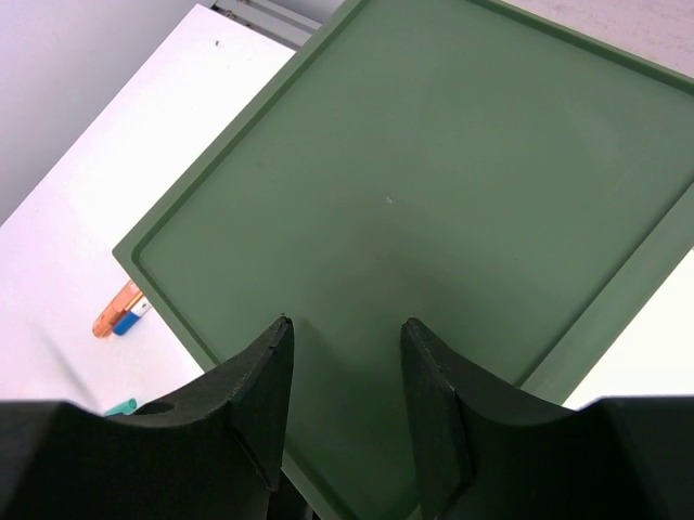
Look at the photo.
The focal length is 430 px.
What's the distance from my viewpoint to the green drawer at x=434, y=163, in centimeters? 16.9 cm.
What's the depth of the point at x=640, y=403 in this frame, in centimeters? 3.5 cm.
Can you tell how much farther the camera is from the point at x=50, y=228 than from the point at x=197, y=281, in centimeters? 35.3 cm.
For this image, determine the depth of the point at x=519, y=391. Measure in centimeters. 8.4 cm.
